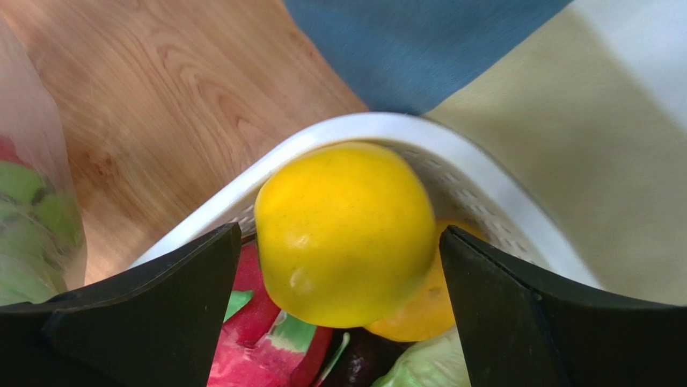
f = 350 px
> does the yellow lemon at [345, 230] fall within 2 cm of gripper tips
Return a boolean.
False
